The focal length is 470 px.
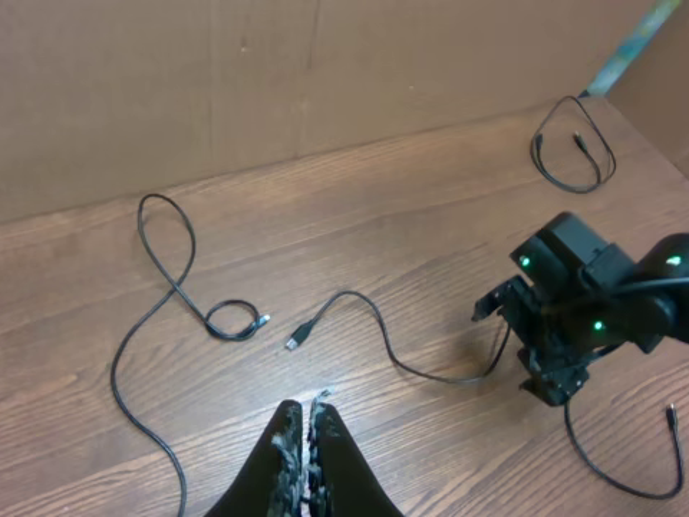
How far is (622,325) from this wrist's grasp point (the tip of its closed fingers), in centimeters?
39.3

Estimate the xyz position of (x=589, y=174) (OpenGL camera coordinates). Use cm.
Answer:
(46.8, 16.1, -92.4)

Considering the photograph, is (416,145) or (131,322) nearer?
(131,322)

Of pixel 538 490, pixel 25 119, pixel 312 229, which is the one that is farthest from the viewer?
pixel 312 229

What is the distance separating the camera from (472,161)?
0.883 metres

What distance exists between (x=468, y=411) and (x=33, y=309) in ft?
1.920

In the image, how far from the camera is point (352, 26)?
0.633m

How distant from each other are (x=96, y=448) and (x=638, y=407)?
0.712m

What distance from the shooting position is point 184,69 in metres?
0.572

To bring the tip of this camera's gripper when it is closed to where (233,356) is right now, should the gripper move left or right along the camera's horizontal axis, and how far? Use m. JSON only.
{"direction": "left", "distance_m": 0.138}

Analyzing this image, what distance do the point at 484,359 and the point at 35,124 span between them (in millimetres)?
661

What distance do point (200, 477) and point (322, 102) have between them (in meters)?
0.549

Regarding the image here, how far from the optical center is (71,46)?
48.8cm

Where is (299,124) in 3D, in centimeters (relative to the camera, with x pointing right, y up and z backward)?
(-7.3, 21.4, -74.2)

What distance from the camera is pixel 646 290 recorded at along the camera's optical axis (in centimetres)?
37.5

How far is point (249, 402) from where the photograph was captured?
57.3 cm

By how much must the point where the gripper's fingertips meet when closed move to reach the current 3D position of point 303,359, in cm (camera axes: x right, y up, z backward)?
(-4.8, -10.0, -52.1)

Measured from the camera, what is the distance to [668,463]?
2.104ft

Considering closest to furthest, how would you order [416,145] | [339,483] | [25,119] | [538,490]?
[339,483]
[25,119]
[538,490]
[416,145]

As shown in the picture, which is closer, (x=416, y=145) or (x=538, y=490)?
(x=538, y=490)

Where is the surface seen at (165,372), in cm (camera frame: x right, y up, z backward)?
(-22.5, -14.3, -57.1)

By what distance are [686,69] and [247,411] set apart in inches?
39.55

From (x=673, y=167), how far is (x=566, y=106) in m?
0.241

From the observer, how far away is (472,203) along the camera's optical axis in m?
0.826

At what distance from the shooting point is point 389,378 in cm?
62.6

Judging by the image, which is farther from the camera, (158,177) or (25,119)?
(158,177)

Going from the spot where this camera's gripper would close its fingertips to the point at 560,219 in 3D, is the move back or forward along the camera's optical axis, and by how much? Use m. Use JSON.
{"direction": "forward", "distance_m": 0.350}
